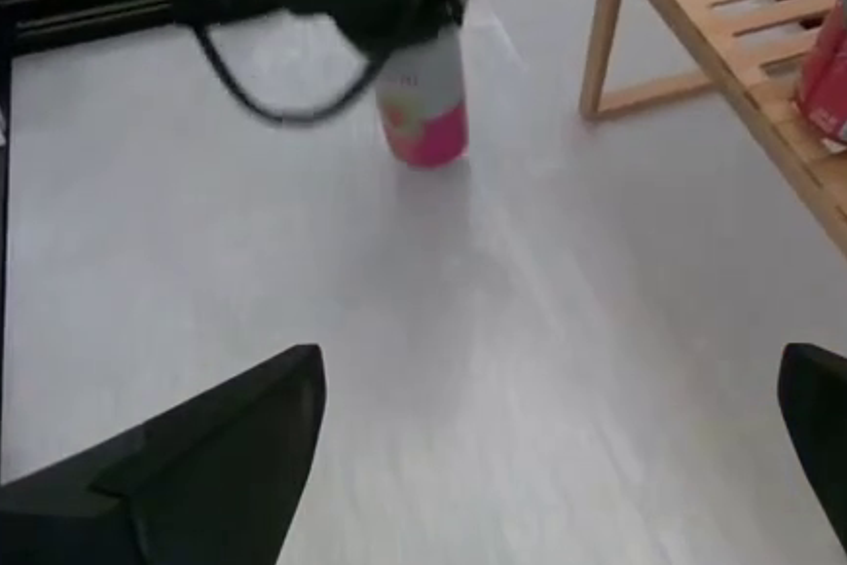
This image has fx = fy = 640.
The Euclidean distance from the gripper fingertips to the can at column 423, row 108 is 0.370 m.
